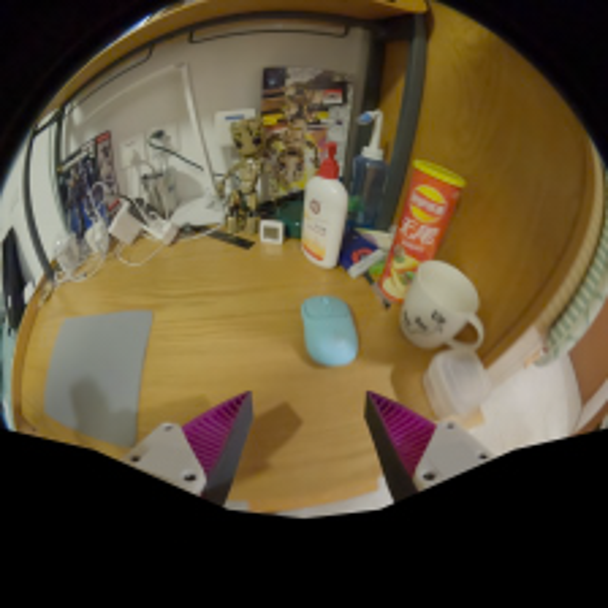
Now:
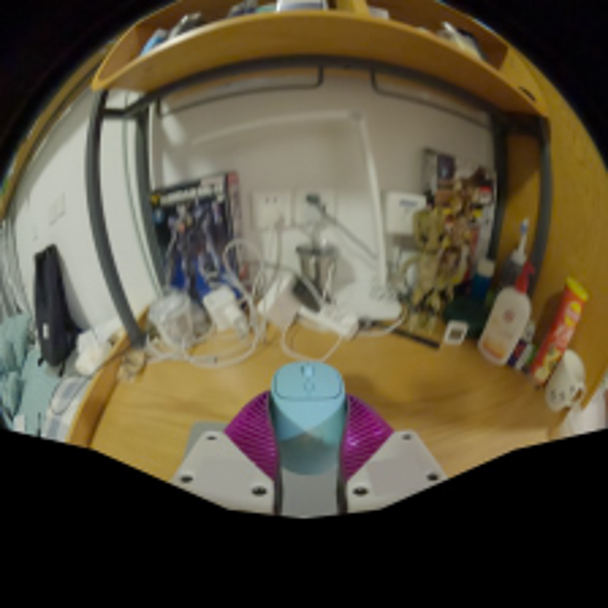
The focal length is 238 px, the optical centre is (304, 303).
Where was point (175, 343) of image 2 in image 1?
[67, 269]
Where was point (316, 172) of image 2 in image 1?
[161, 113]
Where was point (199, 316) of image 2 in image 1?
[84, 246]
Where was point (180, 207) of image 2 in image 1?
[72, 170]
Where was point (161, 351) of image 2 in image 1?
[60, 278]
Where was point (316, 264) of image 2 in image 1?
[155, 187]
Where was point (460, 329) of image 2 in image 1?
[274, 227]
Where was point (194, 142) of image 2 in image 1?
[86, 119]
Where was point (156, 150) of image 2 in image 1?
[65, 133]
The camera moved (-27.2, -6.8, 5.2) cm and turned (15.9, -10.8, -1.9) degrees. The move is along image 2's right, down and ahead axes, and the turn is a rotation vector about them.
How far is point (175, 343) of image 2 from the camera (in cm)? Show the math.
In image 1: (67, 269)
Lens distortion: too large to triangulate
Depth ~ 41.8 cm
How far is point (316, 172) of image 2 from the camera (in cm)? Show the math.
In image 1: (161, 113)
Lens distortion: too large to triangulate
Depth ~ 44.7 cm
